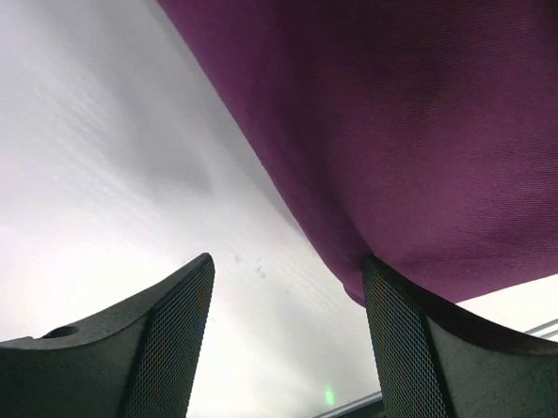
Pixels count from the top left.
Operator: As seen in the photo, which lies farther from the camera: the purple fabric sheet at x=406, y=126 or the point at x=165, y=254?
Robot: point at x=165, y=254
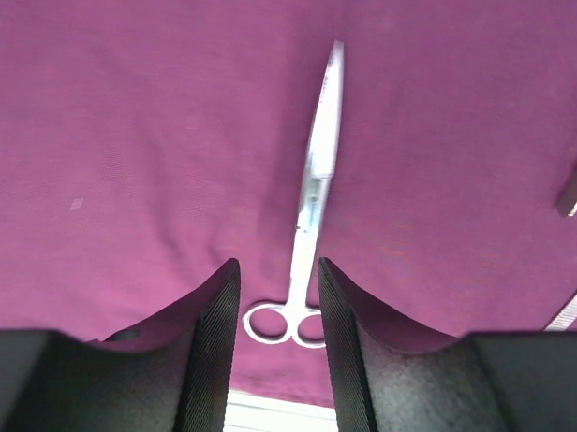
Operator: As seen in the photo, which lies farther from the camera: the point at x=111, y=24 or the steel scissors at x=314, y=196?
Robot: steel scissors at x=314, y=196
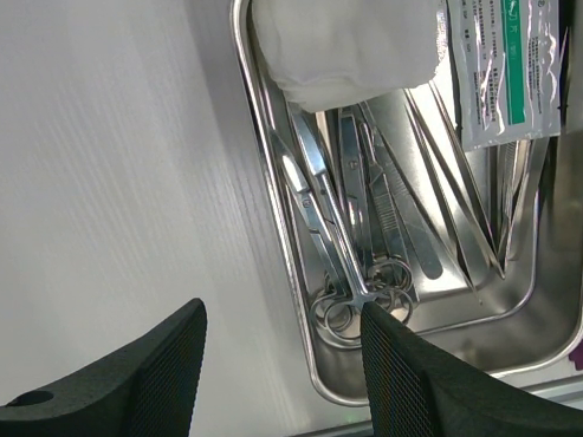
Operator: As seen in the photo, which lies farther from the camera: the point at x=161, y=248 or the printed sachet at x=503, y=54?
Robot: point at x=161, y=248
